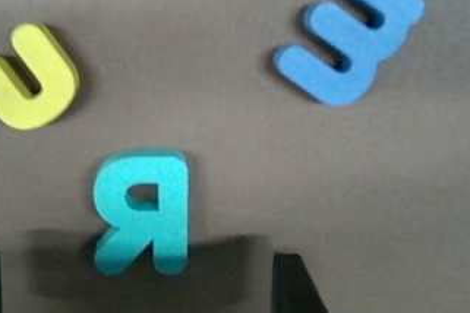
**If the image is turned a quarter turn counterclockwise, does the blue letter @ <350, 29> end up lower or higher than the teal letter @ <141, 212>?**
Higher.

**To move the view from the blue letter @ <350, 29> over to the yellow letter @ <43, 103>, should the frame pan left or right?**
Left.

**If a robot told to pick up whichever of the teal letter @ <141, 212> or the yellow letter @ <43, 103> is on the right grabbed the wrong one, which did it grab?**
The yellow letter.

